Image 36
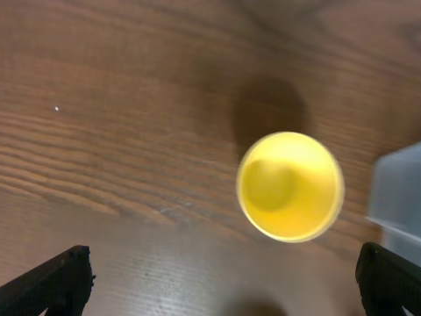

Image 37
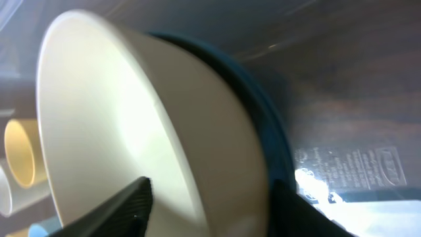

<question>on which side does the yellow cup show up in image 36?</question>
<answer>right</answer>
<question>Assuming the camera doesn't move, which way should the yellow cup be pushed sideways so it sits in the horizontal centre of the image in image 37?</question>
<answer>right</answer>
